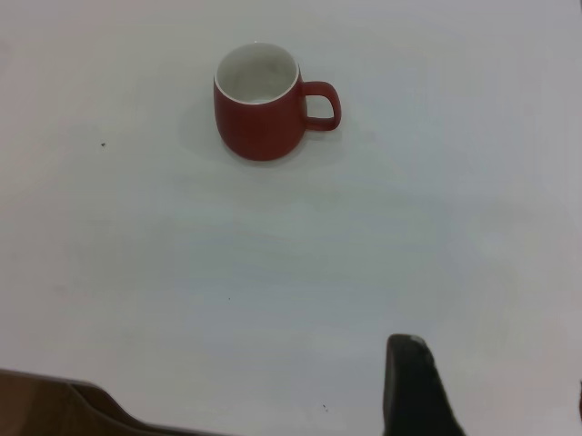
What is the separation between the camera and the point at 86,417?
453 mm

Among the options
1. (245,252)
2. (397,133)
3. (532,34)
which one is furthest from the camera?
(532,34)

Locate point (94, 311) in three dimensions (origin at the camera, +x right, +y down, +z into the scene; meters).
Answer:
(-0.171, 0.079, 0.496)

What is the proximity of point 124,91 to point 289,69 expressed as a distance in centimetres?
19.8

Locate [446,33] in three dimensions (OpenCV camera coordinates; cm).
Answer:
(18.4, -21.9, 64.3)

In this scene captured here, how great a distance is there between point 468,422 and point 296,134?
0.303 meters

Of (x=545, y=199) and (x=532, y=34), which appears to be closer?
(x=545, y=199)

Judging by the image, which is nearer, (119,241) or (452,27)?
(119,241)

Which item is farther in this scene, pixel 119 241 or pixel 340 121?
pixel 340 121

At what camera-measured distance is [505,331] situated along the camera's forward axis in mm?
476

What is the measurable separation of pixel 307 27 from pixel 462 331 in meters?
0.389

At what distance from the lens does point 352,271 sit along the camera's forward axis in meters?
0.507

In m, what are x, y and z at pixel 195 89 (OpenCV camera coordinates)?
(-0.100, -0.148, 0.614)

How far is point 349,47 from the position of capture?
25.08 inches

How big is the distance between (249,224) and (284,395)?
163 millimetres

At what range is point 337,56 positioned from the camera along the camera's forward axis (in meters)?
0.631

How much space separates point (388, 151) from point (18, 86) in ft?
1.363

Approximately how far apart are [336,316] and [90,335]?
215 millimetres

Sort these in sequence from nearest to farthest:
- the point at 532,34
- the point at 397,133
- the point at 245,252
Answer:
the point at 245,252 → the point at 397,133 → the point at 532,34

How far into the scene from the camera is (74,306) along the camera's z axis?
499mm

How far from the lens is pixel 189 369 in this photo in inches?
18.44

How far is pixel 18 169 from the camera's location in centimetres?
57.2

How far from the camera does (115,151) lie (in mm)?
578
